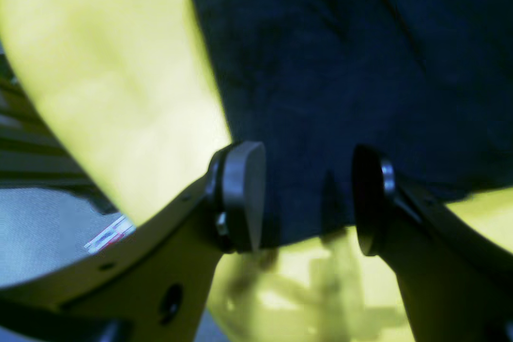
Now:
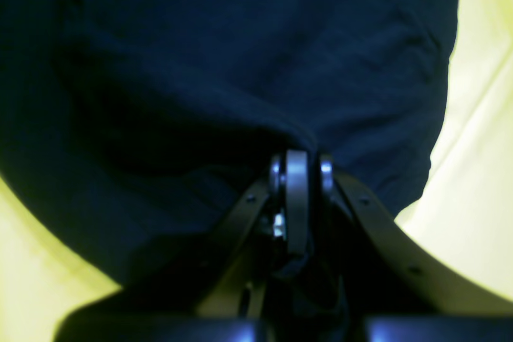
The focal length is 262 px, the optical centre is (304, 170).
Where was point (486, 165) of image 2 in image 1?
out of view
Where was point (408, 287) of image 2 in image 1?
on the gripper
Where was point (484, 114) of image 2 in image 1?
out of view
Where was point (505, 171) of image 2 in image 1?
out of view
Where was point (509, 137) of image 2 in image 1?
out of view
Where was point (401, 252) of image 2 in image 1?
on the gripper
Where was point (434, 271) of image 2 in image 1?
on the gripper
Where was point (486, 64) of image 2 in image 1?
out of view
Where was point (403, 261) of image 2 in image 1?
on the gripper
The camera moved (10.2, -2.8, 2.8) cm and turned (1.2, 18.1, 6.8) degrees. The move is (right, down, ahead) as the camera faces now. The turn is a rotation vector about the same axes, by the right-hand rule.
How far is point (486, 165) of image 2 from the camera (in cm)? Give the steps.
In image 1: out of view, so can't triangulate
Estimated depth ≈ 30.6 cm
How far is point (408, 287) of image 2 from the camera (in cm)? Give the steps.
In image 1: it moves with the camera, so can't triangulate
Estimated depth ≈ 5.0 cm
